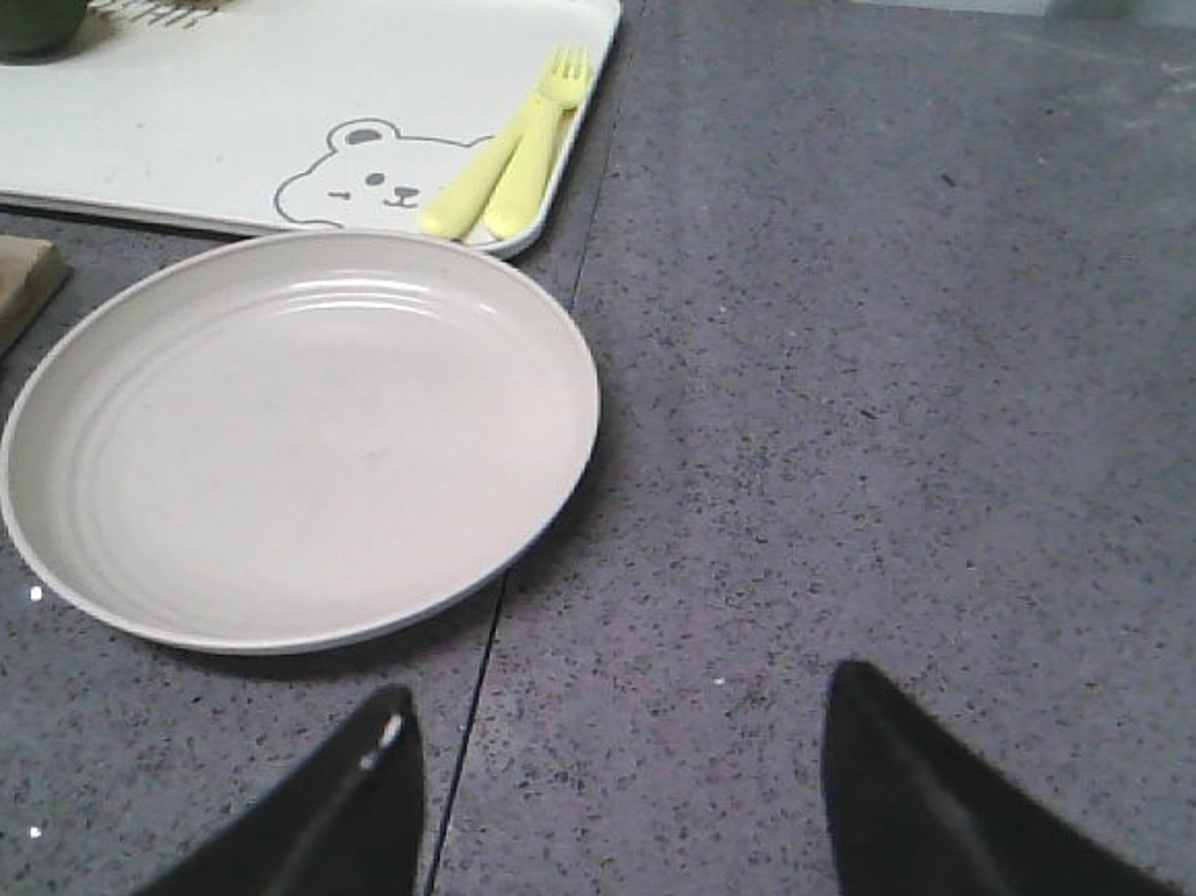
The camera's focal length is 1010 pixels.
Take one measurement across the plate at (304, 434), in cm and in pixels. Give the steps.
True span ~ 19.4 cm
Opposite edges: (3, 442), (591, 442)
Apparent span = 591 - 3 = 588 px
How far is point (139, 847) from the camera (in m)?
0.275
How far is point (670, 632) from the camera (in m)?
0.320
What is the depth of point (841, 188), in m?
0.493
